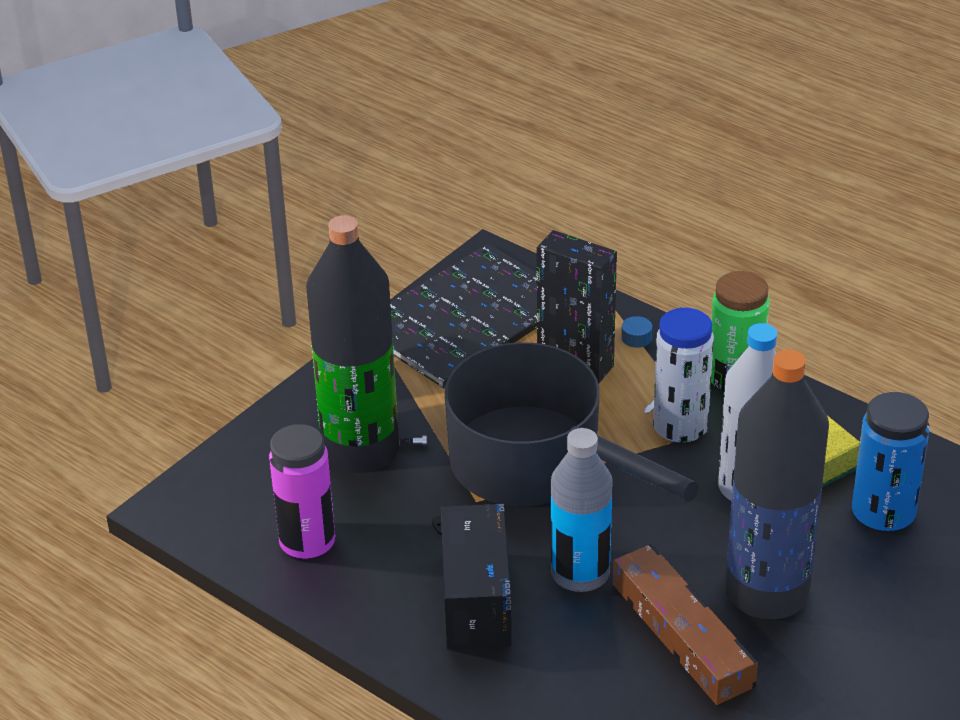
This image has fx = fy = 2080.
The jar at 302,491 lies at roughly 2.1 m from the camera.
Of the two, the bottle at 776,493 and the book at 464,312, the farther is the book.
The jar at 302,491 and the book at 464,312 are 0.4 m apart.
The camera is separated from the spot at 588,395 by 2.3 m.
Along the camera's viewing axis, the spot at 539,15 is 4.9 m out.
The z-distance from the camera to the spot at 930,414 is 3.8 m.
